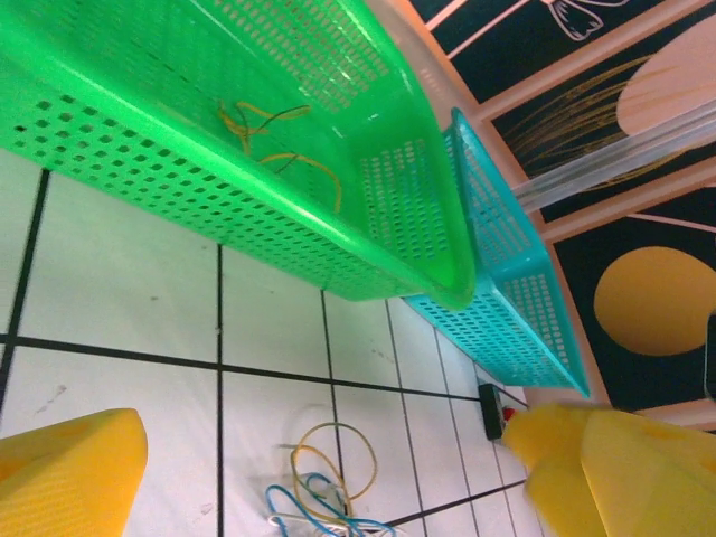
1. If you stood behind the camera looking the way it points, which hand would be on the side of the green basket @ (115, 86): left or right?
Left.
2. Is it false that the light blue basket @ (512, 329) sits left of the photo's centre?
Yes.
